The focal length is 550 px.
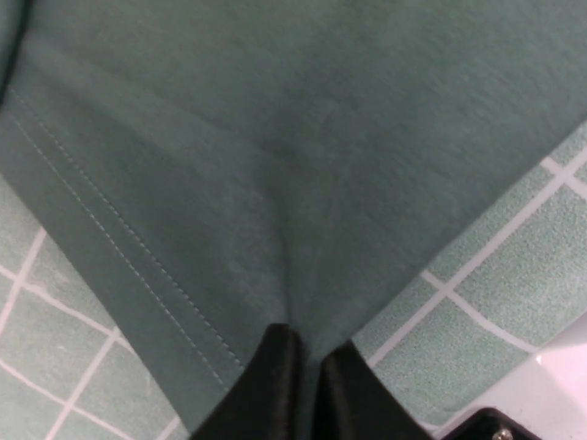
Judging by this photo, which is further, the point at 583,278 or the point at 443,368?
the point at 443,368

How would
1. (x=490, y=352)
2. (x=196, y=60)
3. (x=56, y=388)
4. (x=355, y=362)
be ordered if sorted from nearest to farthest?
(x=355, y=362) → (x=196, y=60) → (x=490, y=352) → (x=56, y=388)

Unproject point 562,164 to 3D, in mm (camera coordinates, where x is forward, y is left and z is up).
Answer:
(150, -73, 15)

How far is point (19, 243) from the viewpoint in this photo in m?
0.194

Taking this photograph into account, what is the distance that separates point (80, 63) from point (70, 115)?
17 millimetres

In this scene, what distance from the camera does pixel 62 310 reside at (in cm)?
20.5

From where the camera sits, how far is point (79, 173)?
18.1 centimetres

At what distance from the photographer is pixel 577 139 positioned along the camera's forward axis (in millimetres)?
147

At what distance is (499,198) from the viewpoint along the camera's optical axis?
0.158 metres

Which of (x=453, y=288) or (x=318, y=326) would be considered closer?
(x=318, y=326)

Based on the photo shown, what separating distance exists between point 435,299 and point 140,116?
4.23 inches

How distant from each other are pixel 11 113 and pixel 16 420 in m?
0.139

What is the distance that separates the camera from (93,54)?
164 mm

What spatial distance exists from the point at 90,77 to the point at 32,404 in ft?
0.478

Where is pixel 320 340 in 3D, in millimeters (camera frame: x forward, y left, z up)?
(107, -5, -23)

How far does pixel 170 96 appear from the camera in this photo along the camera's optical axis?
165 millimetres

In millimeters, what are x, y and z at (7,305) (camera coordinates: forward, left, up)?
(209, 108, -33)

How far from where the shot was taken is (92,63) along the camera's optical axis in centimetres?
16.5

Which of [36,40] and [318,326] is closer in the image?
[318,326]

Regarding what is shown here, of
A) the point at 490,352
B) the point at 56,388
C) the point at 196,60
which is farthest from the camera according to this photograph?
the point at 56,388

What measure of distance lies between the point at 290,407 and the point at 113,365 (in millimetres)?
147

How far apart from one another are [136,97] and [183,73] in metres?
0.017

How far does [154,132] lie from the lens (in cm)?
17.0
